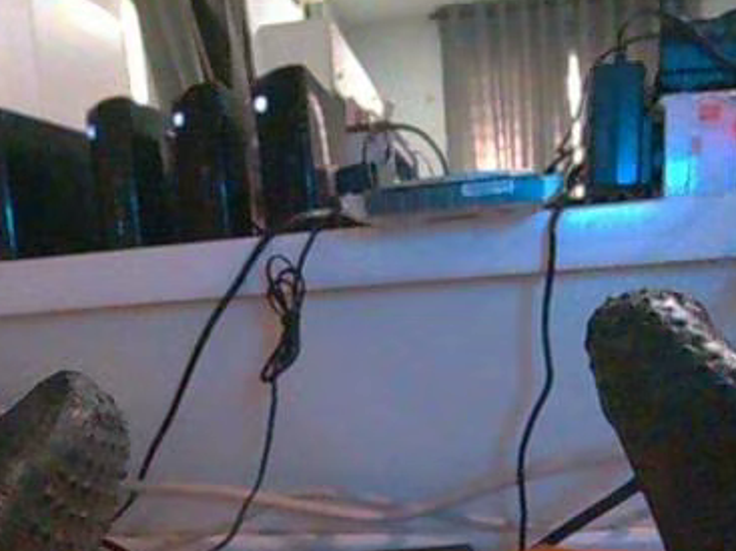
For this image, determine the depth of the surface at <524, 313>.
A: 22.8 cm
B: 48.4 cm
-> B
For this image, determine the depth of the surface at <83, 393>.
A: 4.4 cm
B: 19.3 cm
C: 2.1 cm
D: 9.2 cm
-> D
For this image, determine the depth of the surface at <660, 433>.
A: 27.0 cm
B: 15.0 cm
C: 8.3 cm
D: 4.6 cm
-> C
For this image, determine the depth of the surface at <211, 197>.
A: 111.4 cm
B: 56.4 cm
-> B
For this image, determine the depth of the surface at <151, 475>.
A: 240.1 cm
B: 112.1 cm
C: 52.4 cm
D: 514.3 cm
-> C
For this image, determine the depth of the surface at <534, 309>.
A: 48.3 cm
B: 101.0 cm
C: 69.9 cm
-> A
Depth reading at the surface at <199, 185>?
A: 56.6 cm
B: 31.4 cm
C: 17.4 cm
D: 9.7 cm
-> A
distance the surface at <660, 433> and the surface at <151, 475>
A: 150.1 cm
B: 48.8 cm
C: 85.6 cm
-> B
